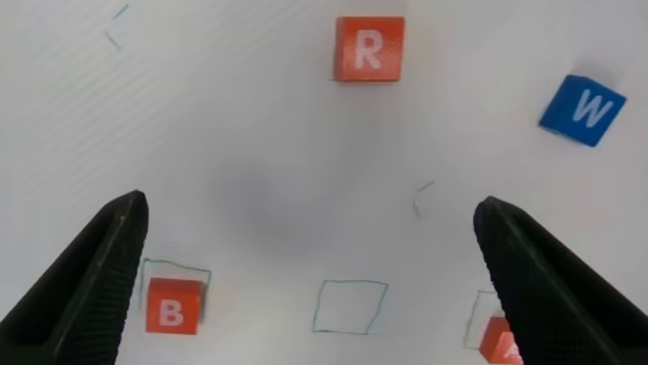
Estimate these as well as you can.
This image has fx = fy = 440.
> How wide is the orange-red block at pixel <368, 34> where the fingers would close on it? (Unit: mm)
~31 millimetres
